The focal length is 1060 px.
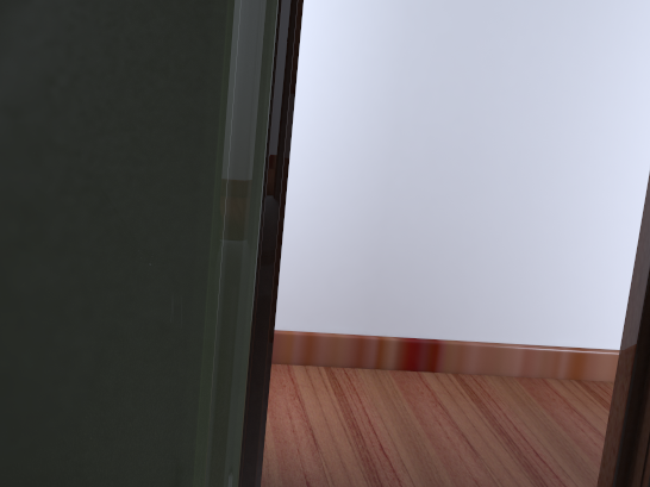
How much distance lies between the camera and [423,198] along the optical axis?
340 cm

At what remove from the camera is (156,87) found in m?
0.94

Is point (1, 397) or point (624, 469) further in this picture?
point (624, 469)

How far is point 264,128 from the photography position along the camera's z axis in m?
0.96

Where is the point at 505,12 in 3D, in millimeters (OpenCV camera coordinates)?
(562, -717, 3313)

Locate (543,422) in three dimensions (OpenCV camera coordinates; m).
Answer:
(0.65, 0.53, 3.11)

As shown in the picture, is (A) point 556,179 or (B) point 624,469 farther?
(A) point 556,179

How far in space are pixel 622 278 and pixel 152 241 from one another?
9.25 feet

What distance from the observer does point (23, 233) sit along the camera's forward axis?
952mm

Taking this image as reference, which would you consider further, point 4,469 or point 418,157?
point 418,157

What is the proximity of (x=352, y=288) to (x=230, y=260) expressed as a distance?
246 cm

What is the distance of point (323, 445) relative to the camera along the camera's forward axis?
2760mm

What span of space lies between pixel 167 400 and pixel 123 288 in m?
0.12

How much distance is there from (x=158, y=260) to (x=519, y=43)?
257 cm

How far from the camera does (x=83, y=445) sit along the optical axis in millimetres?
998

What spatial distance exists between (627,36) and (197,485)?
2744 millimetres

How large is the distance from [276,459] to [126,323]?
1.73 meters

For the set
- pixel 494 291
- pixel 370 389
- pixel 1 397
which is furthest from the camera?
pixel 494 291

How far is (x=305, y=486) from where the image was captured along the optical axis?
250 cm

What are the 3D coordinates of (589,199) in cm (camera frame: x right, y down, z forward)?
(87, -14, 347)

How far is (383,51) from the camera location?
3290 mm

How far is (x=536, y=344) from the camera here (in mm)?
3547

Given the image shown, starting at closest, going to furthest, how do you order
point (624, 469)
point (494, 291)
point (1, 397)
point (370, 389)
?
point (1, 397) → point (624, 469) → point (370, 389) → point (494, 291)
